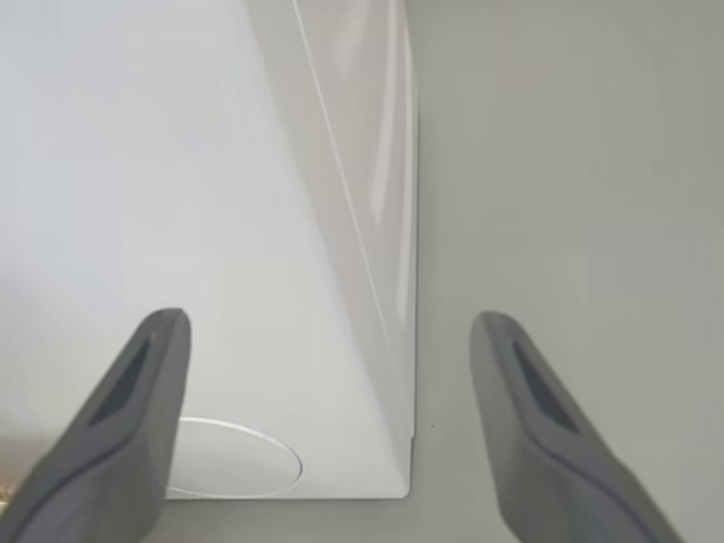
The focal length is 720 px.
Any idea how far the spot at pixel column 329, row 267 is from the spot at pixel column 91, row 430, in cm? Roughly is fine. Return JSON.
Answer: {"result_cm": 19}
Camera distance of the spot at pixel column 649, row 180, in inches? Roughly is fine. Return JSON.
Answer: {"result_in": 25}
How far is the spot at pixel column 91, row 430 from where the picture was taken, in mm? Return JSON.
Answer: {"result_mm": 83}
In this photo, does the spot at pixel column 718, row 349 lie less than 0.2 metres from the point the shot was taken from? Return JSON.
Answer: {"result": false}
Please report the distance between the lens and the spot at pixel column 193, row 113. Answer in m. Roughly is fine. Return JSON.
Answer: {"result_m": 0.22}
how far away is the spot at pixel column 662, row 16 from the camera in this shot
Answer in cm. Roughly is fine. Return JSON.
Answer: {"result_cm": 78}
